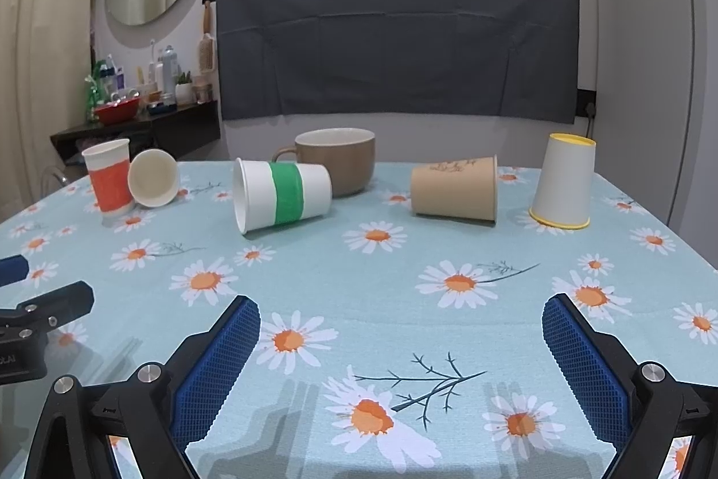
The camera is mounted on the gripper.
For my lab report, what is the width of the brown paper cup at 459,187? Measure in centimeters. 5.6
Give me the depth of the brown paper cup at 459,187. Measure in centimeters. 34.0
how big is the brown paper cup at 459,187 lengthwise
Measure in centimeters. 8.5
What distance is the plain white cup at 153,179 from the camera at? Measure in centimeters. 38.5
